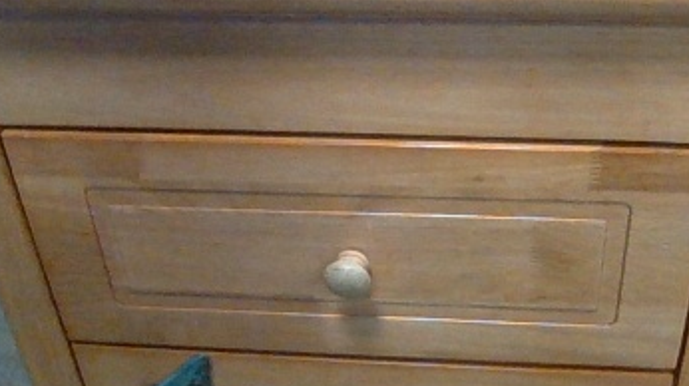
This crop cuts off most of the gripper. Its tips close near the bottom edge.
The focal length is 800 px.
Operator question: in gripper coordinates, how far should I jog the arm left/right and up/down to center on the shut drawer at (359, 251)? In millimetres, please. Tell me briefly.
Shift 51 mm to the left and 174 mm down.
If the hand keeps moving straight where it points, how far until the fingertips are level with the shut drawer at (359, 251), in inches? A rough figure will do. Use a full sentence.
The remaining forward travel before the fingers are even with the shut drawer at (359, 251) is 11 in.
